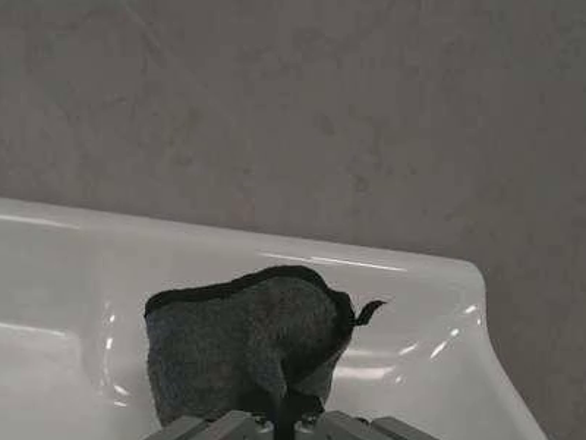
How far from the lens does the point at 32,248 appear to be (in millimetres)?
293

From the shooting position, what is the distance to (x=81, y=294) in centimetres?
30.1

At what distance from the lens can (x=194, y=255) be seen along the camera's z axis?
1.016ft

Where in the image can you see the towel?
(232, 343)

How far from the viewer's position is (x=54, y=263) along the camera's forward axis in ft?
0.971
